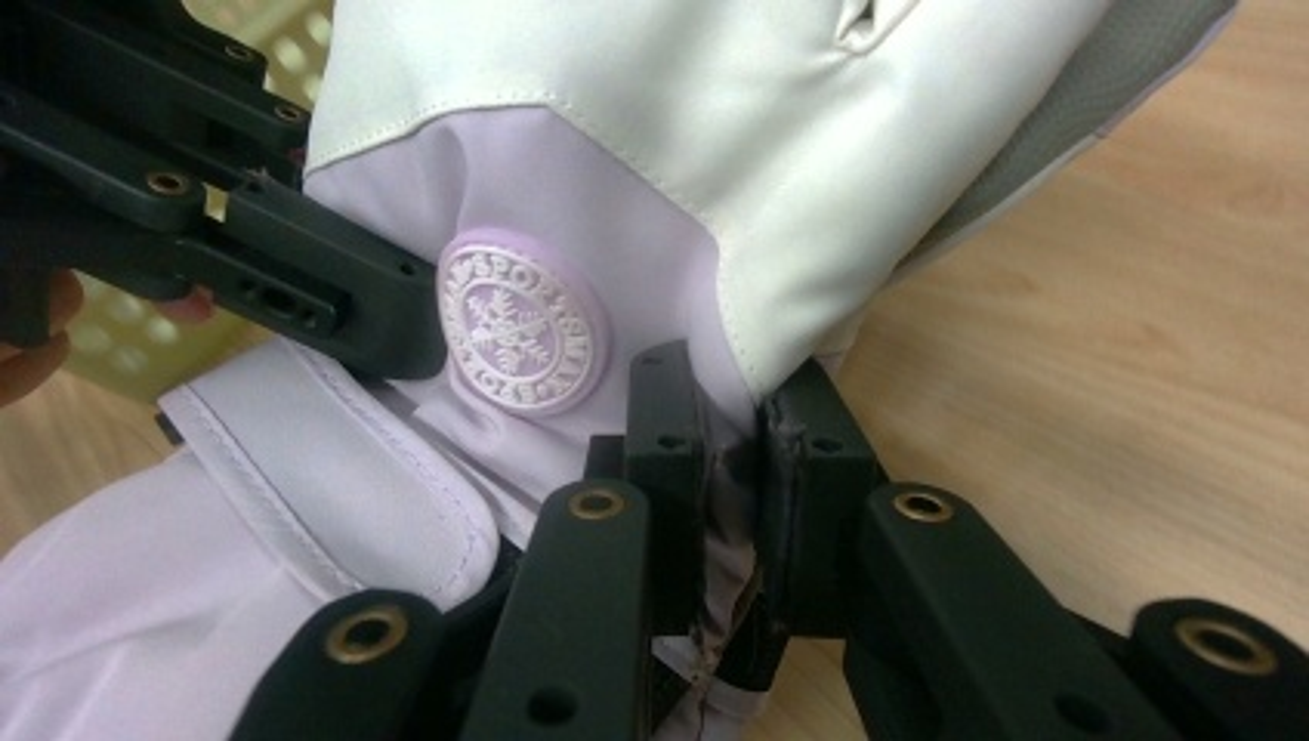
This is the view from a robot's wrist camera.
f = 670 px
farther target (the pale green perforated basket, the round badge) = The pale green perforated basket
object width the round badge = 23mm
